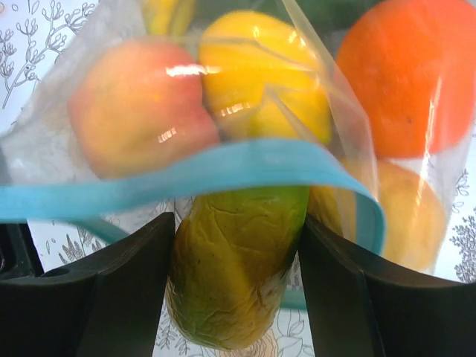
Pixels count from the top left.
Operator: Were the photo printed and hung upside down on a wall, which of the green-yellow fruit located at x=235, y=245 or the speckled pale yellow fruit located at x=255, y=57 would be seen nearer the floor?
Robot: The speckled pale yellow fruit.
Operator: If this picture were rotated 90 degrees clockwise, which of the green-yellow fruit located at x=235, y=245 or the speckled pale yellow fruit located at x=255, y=57 would be further left?
Robot: The green-yellow fruit.
